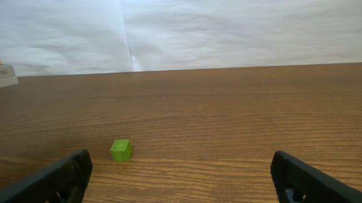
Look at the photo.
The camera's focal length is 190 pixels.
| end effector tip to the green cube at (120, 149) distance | 24 cm. |
